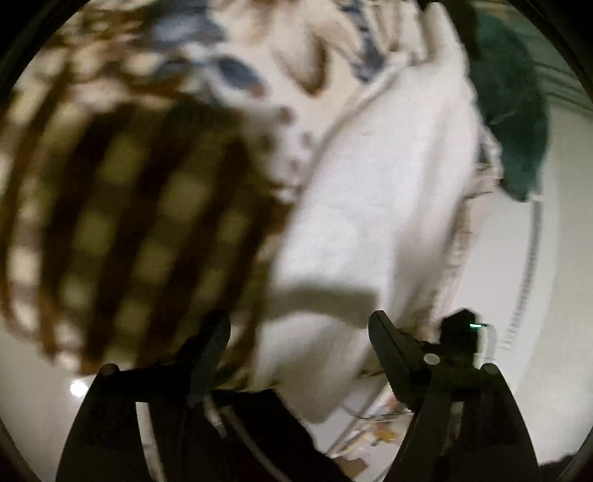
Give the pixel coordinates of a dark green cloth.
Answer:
(515, 122)

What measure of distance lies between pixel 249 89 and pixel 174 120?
0.132 ft

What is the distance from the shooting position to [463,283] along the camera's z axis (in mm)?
711

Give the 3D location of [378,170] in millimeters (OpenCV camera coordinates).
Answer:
(61, -62, 161)

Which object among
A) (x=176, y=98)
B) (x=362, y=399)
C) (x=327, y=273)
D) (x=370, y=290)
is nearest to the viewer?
(x=176, y=98)

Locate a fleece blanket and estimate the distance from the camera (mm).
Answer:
[122,208], 69 mm

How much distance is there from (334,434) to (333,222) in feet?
2.665

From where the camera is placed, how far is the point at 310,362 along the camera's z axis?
0.571 ft

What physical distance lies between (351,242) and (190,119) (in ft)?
0.421

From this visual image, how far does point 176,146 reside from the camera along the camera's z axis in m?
0.076

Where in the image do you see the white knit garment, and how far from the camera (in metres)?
(374, 208), 0.167 metres

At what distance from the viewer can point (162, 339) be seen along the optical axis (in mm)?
96

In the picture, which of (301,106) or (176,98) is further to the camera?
(301,106)

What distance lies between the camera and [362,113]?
0.141 m

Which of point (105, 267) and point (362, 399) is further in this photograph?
point (362, 399)

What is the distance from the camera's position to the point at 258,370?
14.1cm

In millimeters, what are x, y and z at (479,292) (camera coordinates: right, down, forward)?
(700, 168, 661)

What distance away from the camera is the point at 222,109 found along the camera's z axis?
84 mm

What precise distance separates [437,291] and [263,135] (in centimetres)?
48.6

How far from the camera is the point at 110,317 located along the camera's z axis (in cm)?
7.5
